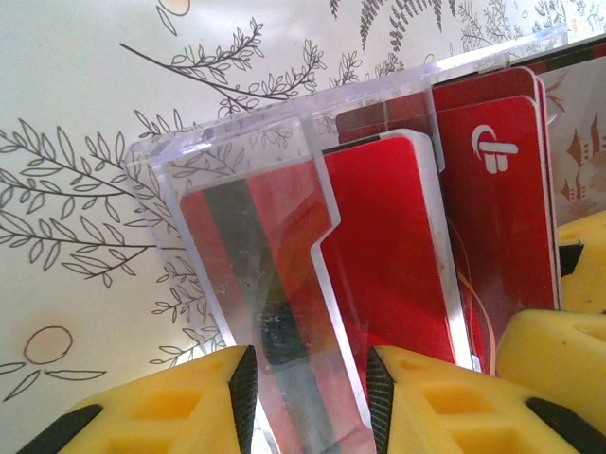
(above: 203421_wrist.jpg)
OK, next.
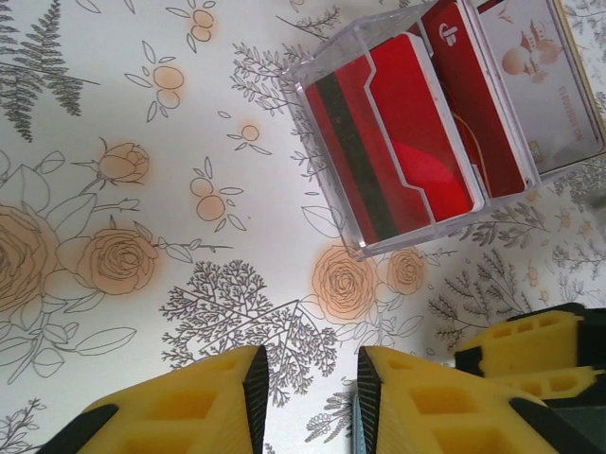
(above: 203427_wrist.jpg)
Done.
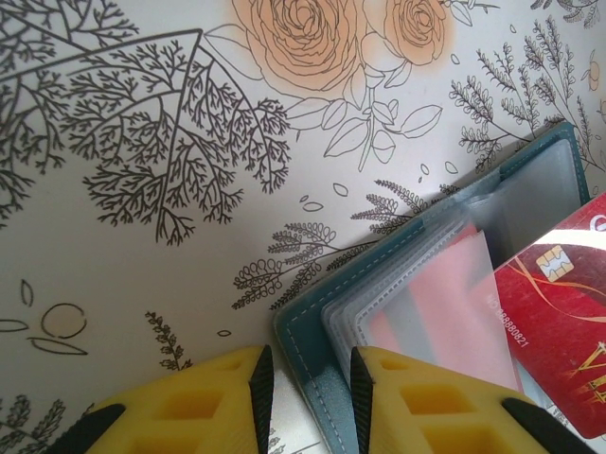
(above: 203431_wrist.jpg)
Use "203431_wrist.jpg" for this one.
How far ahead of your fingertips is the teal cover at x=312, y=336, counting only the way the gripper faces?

Estimated 0.6 centimeters.

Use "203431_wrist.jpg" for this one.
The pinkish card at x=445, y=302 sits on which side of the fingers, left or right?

Right.

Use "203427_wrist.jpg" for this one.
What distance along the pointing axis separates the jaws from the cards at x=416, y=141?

The cards at x=416, y=141: 9.9 centimeters.

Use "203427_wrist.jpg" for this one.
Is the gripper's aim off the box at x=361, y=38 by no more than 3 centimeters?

No.

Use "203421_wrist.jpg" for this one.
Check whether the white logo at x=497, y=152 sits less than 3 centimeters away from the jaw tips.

No.

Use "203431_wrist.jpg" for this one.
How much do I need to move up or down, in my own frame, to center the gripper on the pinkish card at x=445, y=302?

Looks like 0.6 centimeters up.

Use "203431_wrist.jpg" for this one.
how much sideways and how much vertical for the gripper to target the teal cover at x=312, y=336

Go 0.0 centimeters to the left and 0.3 centimeters up.

